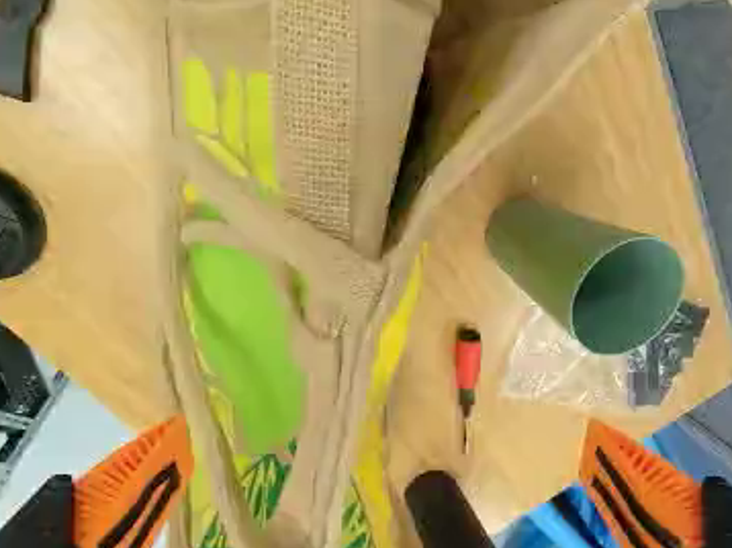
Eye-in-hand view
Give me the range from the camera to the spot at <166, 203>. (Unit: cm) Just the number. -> 41.6
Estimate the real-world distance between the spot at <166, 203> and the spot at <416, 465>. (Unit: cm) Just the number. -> 40.2
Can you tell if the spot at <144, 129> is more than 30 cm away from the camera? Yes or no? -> yes
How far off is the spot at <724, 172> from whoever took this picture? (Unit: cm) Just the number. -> 56.8
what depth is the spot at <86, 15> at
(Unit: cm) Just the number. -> 36.5
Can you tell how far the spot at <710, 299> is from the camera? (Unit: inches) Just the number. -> 23.2
